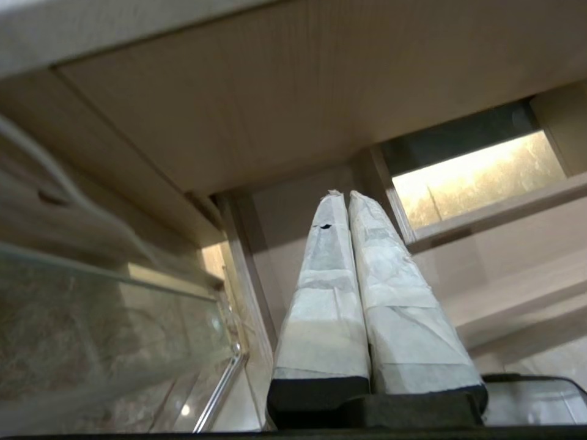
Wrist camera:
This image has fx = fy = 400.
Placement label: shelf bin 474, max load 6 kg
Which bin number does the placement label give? The label gives bin number 474.
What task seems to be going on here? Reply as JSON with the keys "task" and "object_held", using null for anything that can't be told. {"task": "moving a gripper around wooden furniture", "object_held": null}
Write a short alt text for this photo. Taped gripper fingers near wooden furniture
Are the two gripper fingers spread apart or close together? Close together
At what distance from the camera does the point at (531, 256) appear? ~27.4 inches
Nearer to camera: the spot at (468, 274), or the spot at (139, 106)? the spot at (139, 106)
